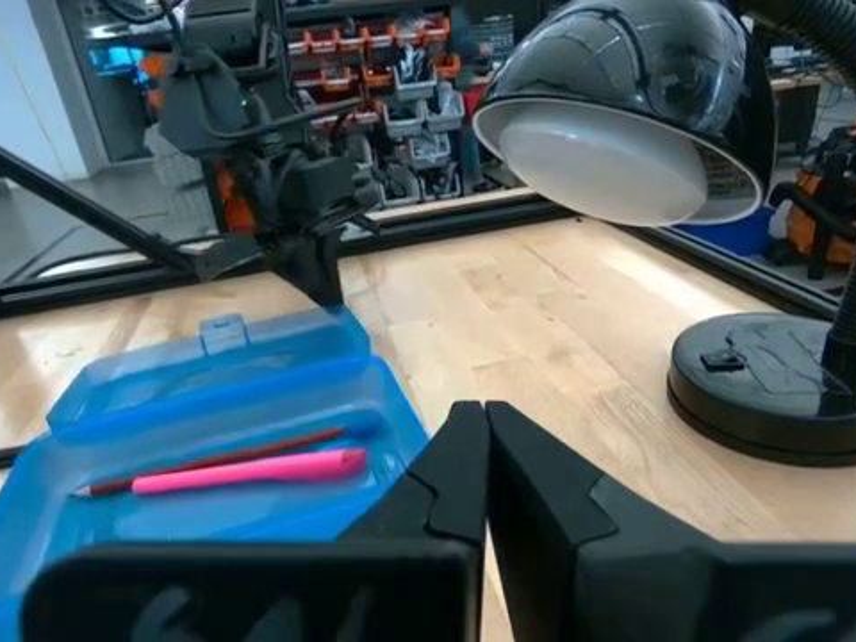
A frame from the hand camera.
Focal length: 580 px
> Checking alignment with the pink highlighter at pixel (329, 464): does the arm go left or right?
Left.
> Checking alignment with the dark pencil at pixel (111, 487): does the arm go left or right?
Left.
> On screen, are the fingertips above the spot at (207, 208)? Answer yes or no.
No.
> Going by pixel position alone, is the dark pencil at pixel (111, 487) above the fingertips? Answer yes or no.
No.
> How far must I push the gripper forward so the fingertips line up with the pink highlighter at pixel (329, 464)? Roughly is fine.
About 19 centimeters.
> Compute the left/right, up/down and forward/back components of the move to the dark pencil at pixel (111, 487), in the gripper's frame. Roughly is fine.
Left by 20 centimeters, down by 16 centimeters and forward by 19 centimeters.
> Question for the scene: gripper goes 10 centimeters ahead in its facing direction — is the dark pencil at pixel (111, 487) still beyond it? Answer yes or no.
yes
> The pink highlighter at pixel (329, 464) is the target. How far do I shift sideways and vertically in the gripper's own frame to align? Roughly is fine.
Left by 7 centimeters and down by 14 centimeters.
